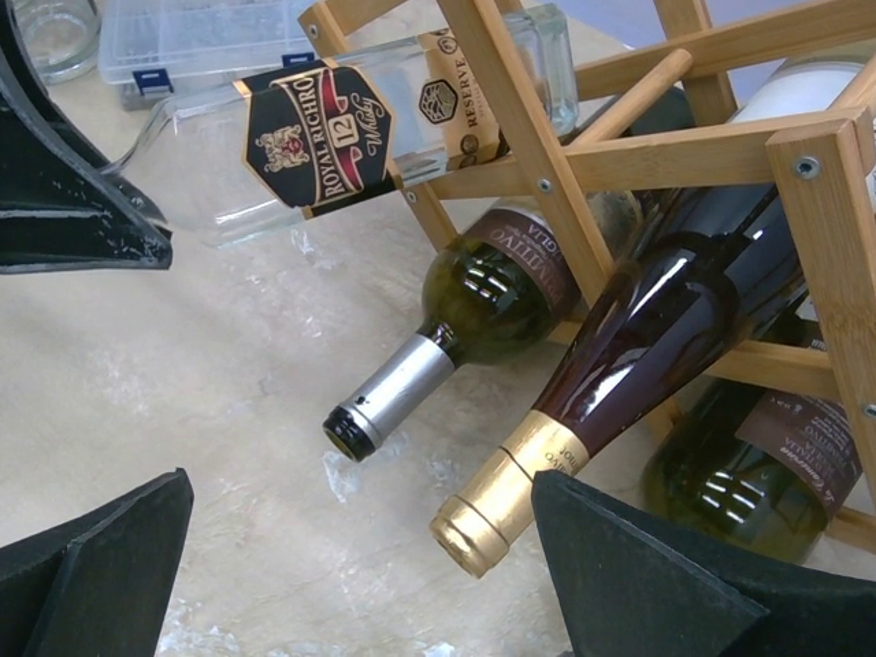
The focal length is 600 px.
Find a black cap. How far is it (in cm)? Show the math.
Position in the image: (349, 438)
Endpoints: (328, 414), (369, 455)
Span in pixels = √((369 − 328)² + (455 − 414)²) = 58 px
Actual span ≈ 2.8 cm
Distance from the camera = focal length × actual span ÷ span in pixels = 600 × 2.8 ÷ 58 = 29.0 cm
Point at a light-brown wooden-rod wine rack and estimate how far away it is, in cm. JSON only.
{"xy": [809, 151], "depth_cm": 17.7}
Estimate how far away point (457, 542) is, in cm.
21.7
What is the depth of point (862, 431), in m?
0.232
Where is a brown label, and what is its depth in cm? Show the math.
Position in the image: (318, 153)
Endpoints: (244, 155), (392, 121)
Span in pixels = √((392 − 244)² + (155 − 121)²) = 152 px
Actual span ≈ 6.6 cm
Distance from the camera = focal length × actual span ÷ span in pixels = 600 × 6.6 ÷ 152 = 26.1 cm
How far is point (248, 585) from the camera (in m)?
0.342
